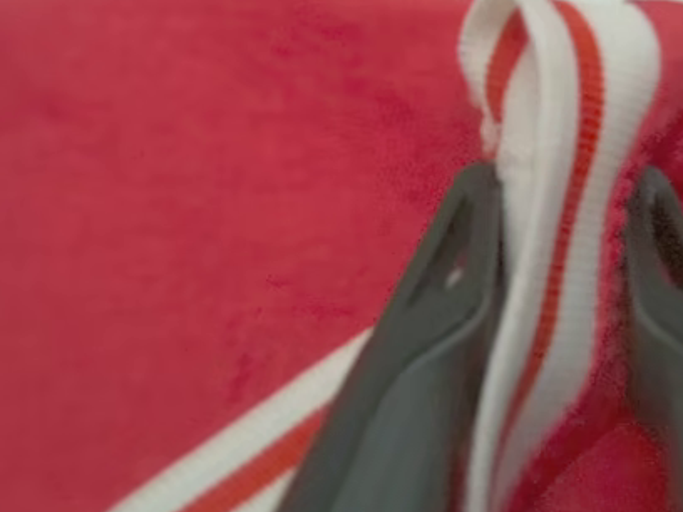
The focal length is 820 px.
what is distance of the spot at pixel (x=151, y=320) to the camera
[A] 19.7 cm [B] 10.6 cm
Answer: B
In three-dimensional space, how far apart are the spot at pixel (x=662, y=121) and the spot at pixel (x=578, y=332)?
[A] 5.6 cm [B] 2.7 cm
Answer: B
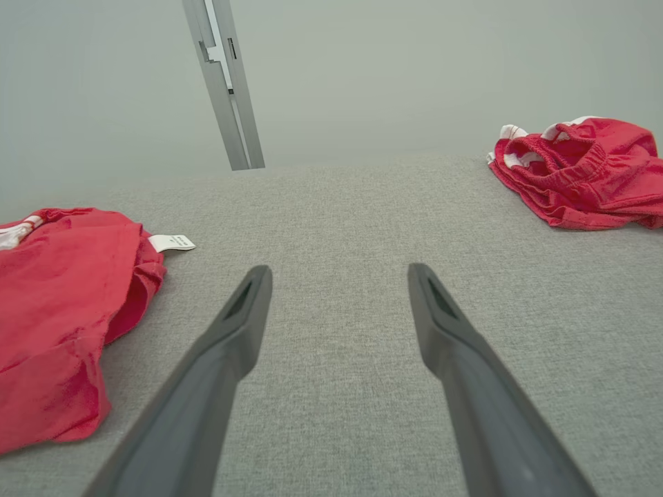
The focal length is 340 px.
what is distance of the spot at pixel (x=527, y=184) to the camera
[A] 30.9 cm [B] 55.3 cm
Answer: A
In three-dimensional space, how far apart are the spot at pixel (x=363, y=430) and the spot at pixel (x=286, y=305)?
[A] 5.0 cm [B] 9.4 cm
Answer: B
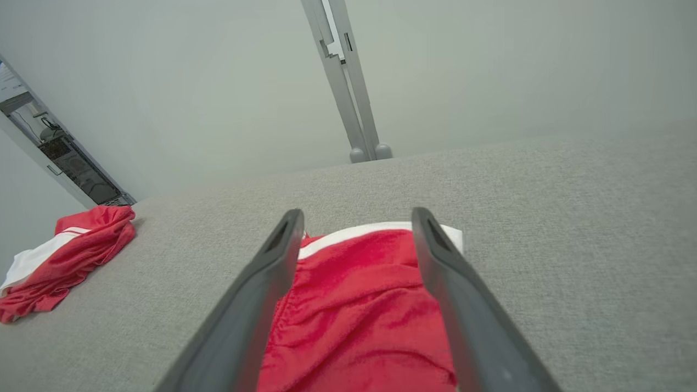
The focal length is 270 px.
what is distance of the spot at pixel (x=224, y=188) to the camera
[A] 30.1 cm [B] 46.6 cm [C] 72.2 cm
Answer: B
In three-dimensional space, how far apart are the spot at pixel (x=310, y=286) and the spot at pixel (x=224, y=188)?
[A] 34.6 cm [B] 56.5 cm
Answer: A
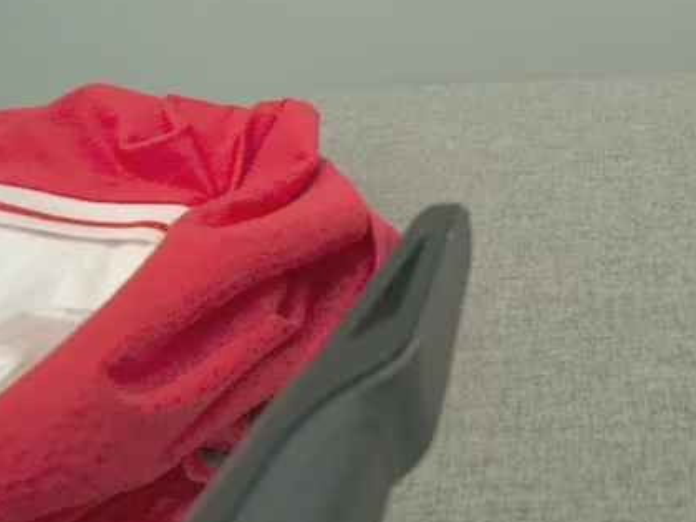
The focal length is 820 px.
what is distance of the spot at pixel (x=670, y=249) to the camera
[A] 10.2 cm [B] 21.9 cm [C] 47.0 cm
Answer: B
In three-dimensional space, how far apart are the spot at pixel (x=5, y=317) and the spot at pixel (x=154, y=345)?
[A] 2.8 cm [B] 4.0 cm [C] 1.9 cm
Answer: B
